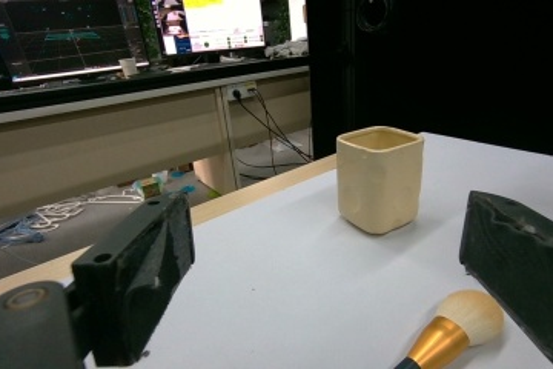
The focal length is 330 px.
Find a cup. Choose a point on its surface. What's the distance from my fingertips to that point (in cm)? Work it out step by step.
Where the fingertips would meet: pixel (329, 206), depth: about 11.4 cm
Cup: pixel (378, 156), depth: about 35.5 cm
Forward = object depth - fingertip depth = 35.5 - 11.4 = 24.1 cm
Right of the fingertips: about 7.3 cm
Down from the fingertips: about -3.8 cm
Straight-line distance = sqrt(forward^2 + right^2 + down^2) = sqrt(24.1^2 + 7.3^2 + (-3.8)^2) = 25.5 cm
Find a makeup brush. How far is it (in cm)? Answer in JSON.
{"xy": [467, 323], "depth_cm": 25.0}
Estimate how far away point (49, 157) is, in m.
1.30
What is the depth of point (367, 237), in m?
0.41
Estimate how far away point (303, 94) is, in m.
1.94
